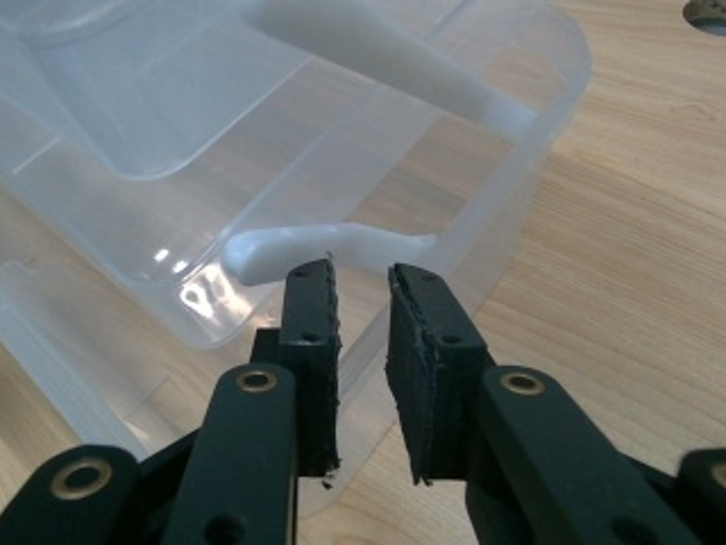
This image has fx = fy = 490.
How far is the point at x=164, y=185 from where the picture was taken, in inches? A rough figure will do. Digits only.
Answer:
11
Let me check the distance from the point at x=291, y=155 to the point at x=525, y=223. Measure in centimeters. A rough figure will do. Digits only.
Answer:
14
